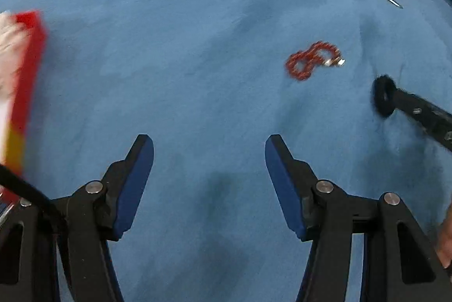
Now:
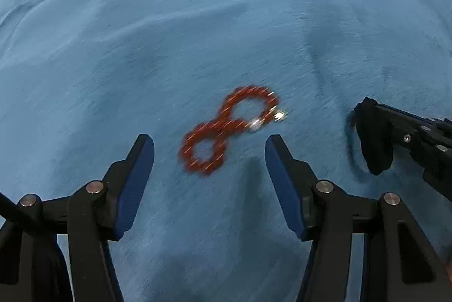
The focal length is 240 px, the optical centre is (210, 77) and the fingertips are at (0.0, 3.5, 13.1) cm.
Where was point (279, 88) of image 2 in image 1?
[341, 49]
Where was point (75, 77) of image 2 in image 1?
[224, 2]
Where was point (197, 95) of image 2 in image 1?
[297, 37]
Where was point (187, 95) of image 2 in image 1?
[291, 35]
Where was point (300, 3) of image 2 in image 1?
[358, 10]
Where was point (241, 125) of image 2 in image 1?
[321, 60]
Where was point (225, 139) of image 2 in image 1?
[312, 64]
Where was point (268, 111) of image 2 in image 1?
[335, 58]
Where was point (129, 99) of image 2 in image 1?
[259, 26]
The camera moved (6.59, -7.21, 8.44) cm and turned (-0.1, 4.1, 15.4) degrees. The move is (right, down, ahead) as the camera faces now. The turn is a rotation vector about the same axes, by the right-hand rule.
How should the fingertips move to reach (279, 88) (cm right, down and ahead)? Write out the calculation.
In image 1: (341, 49)
Lens distortion: too large to triangulate
Depth: about 15.4 cm
Right of the camera: about 4.6 cm
Down from the camera: about 0.7 cm
From the fingertips = (right, down, depth) - fingertips = (4.6, 0.7, 15.4) - (0.0, 3.5, 13.1) = (4.6, -2.8, 2.3) cm
Is that point where the fingertips would close? no
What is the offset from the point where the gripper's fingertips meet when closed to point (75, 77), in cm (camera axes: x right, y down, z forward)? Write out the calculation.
In image 1: (224, 2)
Lens distortion: too large to triangulate
Depth: about 14.6 cm
Right of the camera: about -9.2 cm
Down from the camera: about 0.0 cm
From the fingertips = (right, down, depth) - fingertips = (-9.2, 0.0, 14.6) - (0.0, 3.5, 13.1) = (-9.2, -3.5, 1.5) cm
Is that point where the fingertips would close? no
